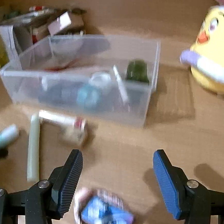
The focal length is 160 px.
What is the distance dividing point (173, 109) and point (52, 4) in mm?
457

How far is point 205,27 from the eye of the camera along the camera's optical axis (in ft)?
0.752

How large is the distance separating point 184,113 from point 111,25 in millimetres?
304

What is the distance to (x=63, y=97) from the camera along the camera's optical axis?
22.7cm

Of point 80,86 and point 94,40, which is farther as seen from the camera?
point 94,40

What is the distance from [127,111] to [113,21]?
0.293 metres

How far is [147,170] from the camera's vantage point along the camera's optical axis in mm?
176

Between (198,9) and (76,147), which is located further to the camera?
(198,9)

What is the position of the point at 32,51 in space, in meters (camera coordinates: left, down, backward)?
(0.170, -0.129, -0.289)

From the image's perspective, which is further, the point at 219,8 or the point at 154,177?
the point at 219,8

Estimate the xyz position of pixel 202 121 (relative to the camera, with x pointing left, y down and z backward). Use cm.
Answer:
(-14.6, 1.4, -22.6)

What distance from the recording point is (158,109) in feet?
0.820

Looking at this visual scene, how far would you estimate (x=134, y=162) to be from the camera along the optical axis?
0.186 meters

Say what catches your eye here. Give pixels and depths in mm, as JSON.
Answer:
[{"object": "pink-edged wrapper", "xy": [105, 216], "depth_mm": 131}]

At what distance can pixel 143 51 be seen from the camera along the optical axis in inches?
11.66

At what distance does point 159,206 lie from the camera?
143 mm

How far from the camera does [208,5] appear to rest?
25.5 cm

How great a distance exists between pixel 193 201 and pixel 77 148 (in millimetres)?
168
